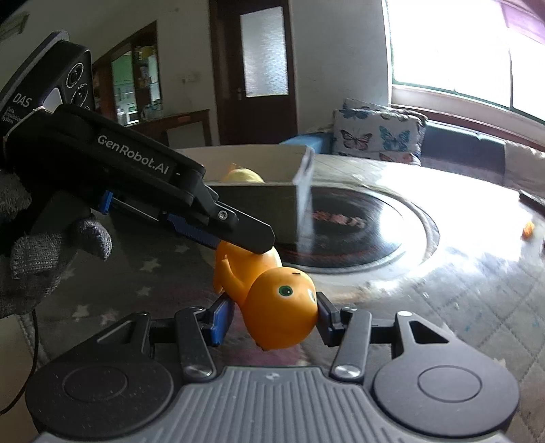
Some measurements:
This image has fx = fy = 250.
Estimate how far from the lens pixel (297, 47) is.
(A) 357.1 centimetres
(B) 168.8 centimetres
B

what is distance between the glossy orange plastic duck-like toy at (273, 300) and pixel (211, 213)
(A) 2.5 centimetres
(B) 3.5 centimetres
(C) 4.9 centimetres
C

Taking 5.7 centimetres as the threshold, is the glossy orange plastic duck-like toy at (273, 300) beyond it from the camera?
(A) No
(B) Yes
B

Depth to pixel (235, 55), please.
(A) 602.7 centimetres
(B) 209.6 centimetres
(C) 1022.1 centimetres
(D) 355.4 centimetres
B

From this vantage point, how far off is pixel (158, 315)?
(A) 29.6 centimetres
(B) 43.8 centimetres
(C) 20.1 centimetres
C

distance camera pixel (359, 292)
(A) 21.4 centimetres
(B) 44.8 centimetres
A

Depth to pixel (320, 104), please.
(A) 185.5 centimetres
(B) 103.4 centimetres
A

